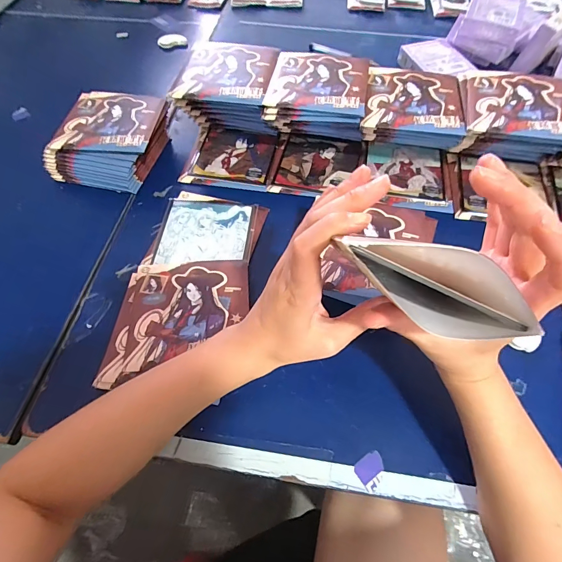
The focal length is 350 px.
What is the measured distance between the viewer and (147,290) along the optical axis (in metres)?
0.367

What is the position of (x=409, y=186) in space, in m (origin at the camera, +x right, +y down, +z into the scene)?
(0.167, -0.122, 0.461)

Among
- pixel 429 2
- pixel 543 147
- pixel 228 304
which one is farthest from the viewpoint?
pixel 429 2

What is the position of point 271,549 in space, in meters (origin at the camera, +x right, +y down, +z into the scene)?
(-0.013, 0.375, 0.495)

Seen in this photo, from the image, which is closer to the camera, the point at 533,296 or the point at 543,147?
the point at 533,296

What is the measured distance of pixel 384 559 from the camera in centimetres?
37.7

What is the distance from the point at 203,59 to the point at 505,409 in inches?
19.94

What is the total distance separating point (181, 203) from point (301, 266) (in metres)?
0.291

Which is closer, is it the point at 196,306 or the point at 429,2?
the point at 196,306

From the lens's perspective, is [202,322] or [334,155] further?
[334,155]

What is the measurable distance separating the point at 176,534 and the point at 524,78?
1.183m

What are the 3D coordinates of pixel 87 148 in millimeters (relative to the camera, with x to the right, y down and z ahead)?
(-236, -162, 432)

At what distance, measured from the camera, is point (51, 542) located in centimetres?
24.0

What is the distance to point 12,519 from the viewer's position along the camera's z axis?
9.16 inches

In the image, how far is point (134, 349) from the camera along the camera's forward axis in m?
0.334

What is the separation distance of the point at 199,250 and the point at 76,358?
6.60 inches

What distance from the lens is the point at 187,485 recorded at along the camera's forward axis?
3.181ft

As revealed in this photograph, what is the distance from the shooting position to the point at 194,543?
3.005 ft

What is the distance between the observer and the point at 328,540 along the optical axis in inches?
16.27

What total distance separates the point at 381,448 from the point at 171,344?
0.211m

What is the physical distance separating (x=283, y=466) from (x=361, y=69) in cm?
46.2

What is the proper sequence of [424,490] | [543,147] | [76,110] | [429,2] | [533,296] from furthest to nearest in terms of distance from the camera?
[429,2] > [76,110] > [543,147] > [424,490] > [533,296]

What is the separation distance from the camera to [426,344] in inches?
8.52
